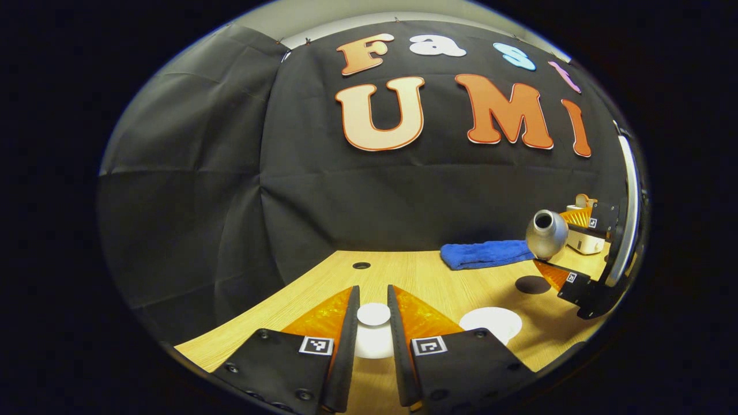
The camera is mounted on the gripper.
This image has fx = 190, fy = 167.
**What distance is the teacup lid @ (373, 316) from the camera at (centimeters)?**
The teacup lid @ (373, 316) appears at a camera distance of 10.2 centimeters.

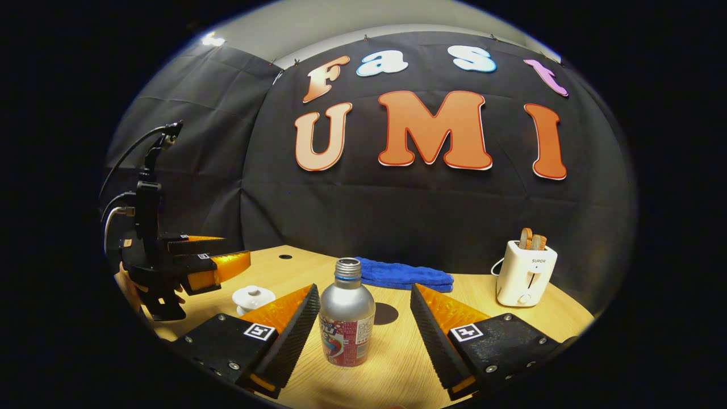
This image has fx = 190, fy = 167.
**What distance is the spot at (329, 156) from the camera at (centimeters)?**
The spot at (329, 156) appears at a camera distance of 60.5 centimeters.

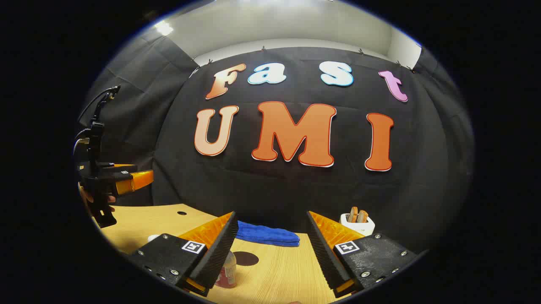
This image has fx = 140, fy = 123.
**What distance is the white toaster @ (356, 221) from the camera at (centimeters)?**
The white toaster @ (356, 221) appears at a camera distance of 31.2 centimeters.

